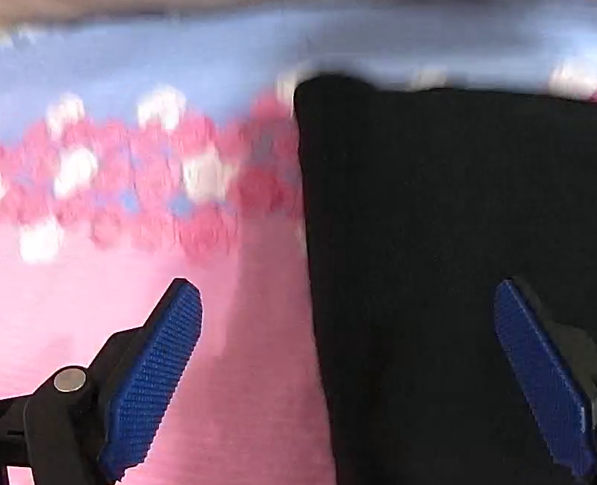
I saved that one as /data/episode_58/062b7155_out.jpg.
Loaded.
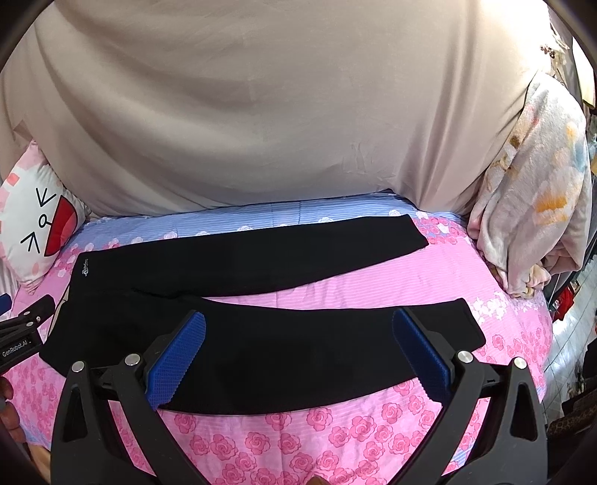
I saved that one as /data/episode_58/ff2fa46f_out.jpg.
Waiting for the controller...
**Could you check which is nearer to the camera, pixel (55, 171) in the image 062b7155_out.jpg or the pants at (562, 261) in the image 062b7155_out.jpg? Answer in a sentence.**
The pants at (562, 261) in the image 062b7155_out.jpg is nearer the lens.

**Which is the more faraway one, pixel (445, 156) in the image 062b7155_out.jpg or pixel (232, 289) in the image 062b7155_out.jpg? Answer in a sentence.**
That would be pixel (232, 289) in the image 062b7155_out.jpg.

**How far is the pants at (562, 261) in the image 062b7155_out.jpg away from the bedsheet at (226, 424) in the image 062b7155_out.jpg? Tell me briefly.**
Around 16.8 centimetres, point to point.

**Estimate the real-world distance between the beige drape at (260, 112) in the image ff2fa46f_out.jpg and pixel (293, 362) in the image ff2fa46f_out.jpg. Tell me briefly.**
About 38.7 centimetres.

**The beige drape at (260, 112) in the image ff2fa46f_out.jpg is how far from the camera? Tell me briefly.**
Roughly 32.5 centimetres from the viewpoint.

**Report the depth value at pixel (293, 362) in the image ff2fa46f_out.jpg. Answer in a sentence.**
I'd estimate 29.7 centimetres.

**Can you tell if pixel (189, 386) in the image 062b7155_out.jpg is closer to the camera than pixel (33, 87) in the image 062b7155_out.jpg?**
yes

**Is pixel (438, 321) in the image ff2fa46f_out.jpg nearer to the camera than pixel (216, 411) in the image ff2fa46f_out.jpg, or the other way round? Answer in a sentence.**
Pixel (216, 411) in the image ff2fa46f_out.jpg is nearer.

